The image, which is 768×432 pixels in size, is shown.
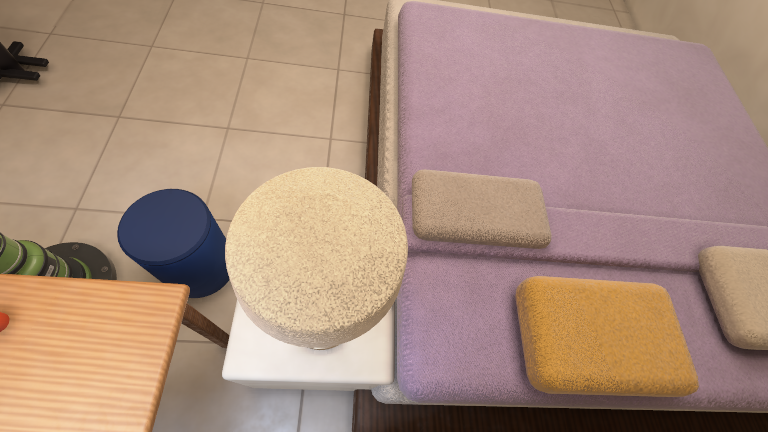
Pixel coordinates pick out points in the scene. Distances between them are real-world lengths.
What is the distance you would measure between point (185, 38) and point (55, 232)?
1.463 metres

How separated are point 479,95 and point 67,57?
2471mm

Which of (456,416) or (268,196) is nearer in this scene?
(268,196)

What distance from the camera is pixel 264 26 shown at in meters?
2.621

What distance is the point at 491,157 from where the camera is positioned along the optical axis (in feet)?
4.974

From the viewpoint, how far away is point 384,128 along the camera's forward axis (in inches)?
68.26

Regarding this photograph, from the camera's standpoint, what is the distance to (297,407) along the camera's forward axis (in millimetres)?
1568

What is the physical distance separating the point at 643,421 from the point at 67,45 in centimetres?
369.8

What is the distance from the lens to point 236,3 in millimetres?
2692

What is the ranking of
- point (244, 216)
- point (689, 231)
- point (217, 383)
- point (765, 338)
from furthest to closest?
1. point (217, 383)
2. point (689, 231)
3. point (765, 338)
4. point (244, 216)

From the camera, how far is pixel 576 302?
1.116 meters

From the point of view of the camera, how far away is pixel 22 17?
235.1 centimetres

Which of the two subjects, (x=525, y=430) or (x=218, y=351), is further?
(x=218, y=351)

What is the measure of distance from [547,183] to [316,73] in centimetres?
170.2

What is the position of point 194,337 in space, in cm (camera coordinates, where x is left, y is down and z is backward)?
(84.0, 53.9, -163.8)

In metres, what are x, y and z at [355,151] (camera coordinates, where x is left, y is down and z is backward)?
(0.172, -0.389, -2.227)

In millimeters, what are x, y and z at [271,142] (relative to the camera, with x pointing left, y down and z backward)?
(662, -433, -2173)

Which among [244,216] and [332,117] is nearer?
[244,216]

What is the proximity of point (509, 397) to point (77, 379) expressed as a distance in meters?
1.153

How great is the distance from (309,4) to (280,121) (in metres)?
1.166

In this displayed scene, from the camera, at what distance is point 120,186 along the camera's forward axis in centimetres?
191.7

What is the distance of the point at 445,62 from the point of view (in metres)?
1.746

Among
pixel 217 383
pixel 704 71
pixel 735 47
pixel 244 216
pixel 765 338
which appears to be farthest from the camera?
pixel 735 47
